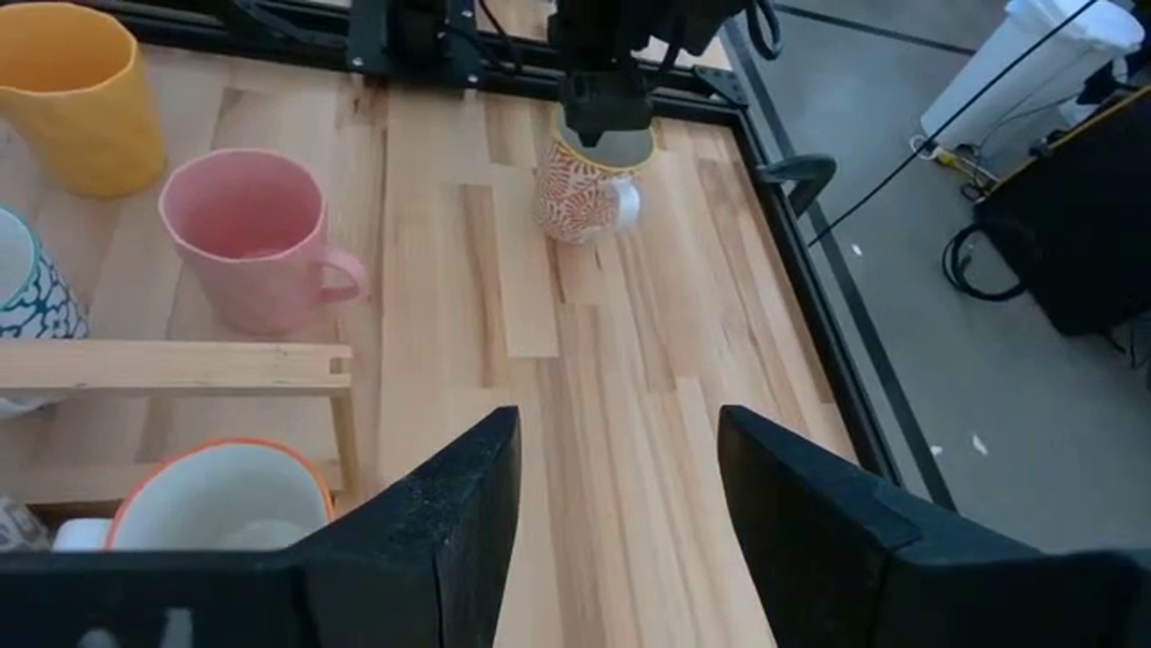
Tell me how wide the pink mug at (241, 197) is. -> 8.3cm or so.
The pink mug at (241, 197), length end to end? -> My estimate is 11.9cm.
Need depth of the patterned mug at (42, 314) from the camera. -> Roughly 29.2cm.
